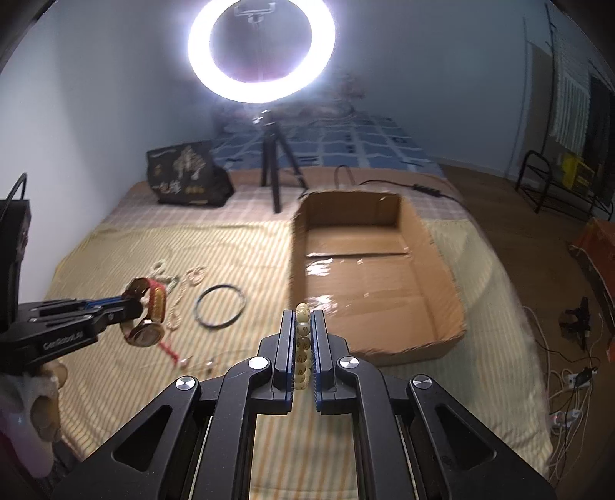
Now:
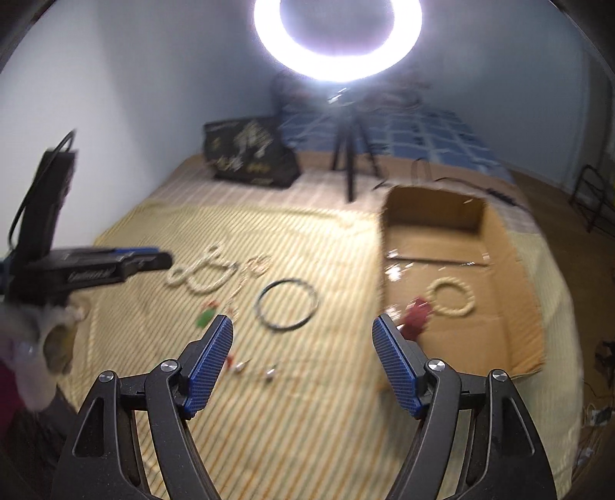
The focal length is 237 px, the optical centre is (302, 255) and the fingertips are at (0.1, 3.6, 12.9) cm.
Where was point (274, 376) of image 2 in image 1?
[213, 368]
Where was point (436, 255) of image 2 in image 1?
[354, 250]
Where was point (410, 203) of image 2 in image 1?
[326, 207]
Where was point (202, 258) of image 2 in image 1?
[149, 275]
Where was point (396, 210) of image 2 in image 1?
[314, 215]
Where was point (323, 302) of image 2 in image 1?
[250, 301]
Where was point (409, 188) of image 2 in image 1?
[323, 193]
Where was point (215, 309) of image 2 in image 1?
[161, 317]
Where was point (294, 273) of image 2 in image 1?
[225, 279]
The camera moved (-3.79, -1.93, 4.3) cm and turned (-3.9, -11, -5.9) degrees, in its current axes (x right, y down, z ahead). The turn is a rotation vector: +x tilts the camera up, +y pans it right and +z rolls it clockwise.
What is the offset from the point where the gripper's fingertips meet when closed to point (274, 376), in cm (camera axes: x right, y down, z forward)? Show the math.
Match in image 1: (213, 368)
Lens distortion: large, but it mostly cancels out here
Without the rotation = (213, 368) rotated by (3.9, 11, 5.9) degrees = (254, 337)
Parallax in y = 337 - 376 = -39 px
Pixels from centre = 337 - 255 = 82 px
Depth = (focal length * move down - pixels from centre * move ahead) / parallax = (237 * (-1.93) - 82 * 4.3) / (-39) = (-457.41 - 352.6) / (-39) = -810.01 / (-39) = 20.8 cm
Right of the camera: about -2.8 cm
Down from the camera: about 11.8 cm
Offset = (right, down, depth) - fingertips = (-2.8, 11.8, 20.8) - (0.1, 3.6, 12.9) = (-2.9, 8.2, 7.9) cm
Would closing now pinch that exact spot? no
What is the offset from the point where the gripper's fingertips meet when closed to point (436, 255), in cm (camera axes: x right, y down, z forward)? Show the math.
Match in image 1: (354, 250)
Lens distortion: too large to triangulate
Depth by eye: about 28.4 cm
Right of the camera: about 18.1 cm
Down from the camera: about 0.0 cm
Offset = (right, down, depth) - fingertips = (18.1, 0.0, 28.4) - (0.1, 3.6, 12.9) = (18.0, -3.6, 15.5) cm
Would closing now pinch that exact spot? no
